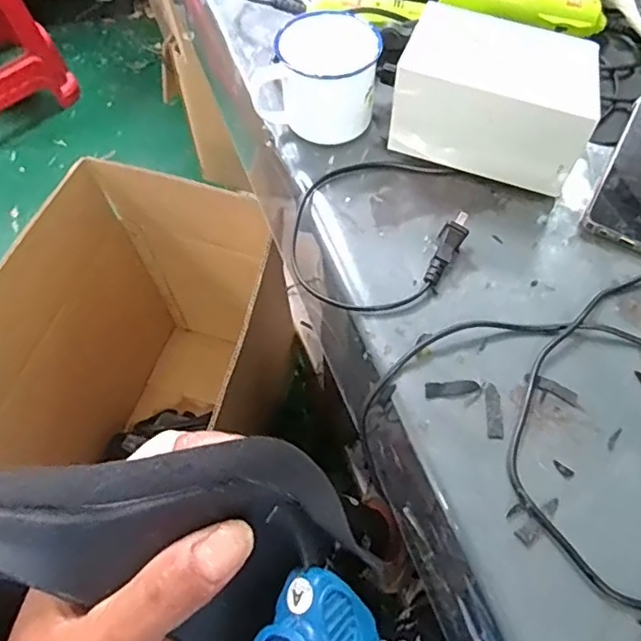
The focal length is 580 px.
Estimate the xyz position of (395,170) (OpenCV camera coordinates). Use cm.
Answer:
(6.8, -13.5, 50.9)

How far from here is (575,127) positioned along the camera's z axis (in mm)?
420

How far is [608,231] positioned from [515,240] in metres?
0.079

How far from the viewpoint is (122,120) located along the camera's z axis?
1.676m

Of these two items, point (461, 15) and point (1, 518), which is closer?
point (1, 518)

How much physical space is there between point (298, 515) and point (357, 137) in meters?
0.413

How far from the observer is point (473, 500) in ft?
1.228

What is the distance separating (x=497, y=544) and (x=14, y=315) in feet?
2.444

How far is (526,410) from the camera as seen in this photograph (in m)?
0.398

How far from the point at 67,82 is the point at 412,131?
152.7 centimetres

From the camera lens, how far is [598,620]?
13.49 inches

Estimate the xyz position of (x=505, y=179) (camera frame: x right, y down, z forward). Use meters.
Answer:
(0.164, -0.125, 0.493)

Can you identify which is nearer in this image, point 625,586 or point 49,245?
point 625,586

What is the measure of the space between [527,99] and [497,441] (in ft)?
0.840

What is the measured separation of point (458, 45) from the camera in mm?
449

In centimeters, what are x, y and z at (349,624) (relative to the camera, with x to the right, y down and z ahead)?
(1.0, 9.9, 19.7)

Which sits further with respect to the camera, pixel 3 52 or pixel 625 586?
pixel 3 52

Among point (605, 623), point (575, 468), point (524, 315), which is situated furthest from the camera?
point (524, 315)

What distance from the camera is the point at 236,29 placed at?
0.603 metres

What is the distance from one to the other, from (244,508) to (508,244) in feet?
1.142

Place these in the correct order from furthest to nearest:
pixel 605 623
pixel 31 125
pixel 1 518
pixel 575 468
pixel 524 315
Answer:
pixel 31 125 → pixel 524 315 → pixel 575 468 → pixel 605 623 → pixel 1 518

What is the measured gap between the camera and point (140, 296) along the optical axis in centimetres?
109.0

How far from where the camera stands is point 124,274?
1.038 meters
